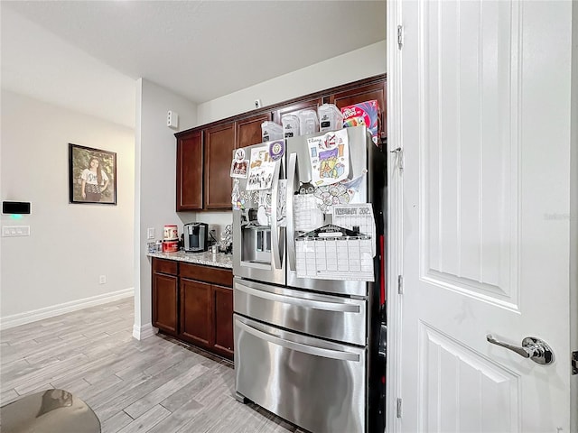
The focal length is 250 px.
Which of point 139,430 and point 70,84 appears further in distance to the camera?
point 70,84

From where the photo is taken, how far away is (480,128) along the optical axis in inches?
30.8

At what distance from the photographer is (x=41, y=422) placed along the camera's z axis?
2.44 ft

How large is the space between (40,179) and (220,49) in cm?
295

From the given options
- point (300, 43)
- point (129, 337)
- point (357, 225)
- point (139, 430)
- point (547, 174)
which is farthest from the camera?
point (129, 337)

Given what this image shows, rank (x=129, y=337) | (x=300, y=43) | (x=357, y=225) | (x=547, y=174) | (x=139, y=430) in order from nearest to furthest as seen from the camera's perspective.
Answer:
(x=547, y=174), (x=357, y=225), (x=139, y=430), (x=300, y=43), (x=129, y=337)

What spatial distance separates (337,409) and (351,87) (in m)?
2.22

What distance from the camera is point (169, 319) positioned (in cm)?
267

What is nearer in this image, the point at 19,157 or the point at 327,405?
the point at 327,405

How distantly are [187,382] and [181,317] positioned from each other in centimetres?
70

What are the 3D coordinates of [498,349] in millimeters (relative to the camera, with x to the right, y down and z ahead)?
(625, 396, 740)

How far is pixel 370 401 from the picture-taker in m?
1.36

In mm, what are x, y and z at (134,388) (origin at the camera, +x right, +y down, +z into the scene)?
(-1196, 1329, 1921)

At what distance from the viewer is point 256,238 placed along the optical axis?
1.78m

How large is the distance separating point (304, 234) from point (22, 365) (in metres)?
2.86

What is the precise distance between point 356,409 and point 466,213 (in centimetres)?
116

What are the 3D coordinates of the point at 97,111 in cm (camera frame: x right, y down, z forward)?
(-276, -152, 358)

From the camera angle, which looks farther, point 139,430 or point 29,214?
point 29,214

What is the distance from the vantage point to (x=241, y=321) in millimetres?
1754

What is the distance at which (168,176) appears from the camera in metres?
3.06

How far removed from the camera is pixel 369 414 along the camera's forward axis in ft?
4.43

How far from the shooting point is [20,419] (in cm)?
76

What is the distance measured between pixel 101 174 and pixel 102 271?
4.95ft
